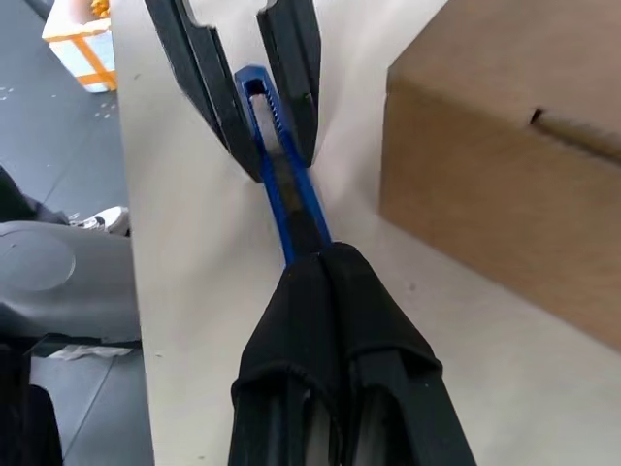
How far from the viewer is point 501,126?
68 millimetres

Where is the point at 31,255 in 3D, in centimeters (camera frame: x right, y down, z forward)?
(-20.6, 1.9, 28.3)

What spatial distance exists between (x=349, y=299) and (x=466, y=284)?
0.190ft

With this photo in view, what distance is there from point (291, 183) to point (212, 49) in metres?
0.045

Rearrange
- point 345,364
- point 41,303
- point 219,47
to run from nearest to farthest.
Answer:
point 345,364
point 219,47
point 41,303

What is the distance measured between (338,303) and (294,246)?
1.59 inches

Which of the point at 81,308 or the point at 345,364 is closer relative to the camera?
the point at 345,364

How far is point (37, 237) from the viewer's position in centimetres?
29.3

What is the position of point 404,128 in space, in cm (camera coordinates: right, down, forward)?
(2.1, -2.2, 8.2)

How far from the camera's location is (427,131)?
79mm

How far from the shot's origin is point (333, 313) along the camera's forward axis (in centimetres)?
6.7

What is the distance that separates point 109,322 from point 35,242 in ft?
0.282

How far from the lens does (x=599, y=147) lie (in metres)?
0.062

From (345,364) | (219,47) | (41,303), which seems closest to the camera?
(345,364)

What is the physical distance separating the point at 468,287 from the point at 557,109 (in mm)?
58

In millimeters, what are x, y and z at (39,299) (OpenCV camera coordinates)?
(-196, 50, 276)

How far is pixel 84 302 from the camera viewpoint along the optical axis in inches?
11.77

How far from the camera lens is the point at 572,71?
6.9 centimetres

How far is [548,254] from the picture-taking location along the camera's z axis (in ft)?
0.275

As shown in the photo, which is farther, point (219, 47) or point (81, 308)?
point (81, 308)

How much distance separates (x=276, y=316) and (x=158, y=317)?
0.069m

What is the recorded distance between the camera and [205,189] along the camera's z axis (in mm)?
140

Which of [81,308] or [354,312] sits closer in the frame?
[354,312]
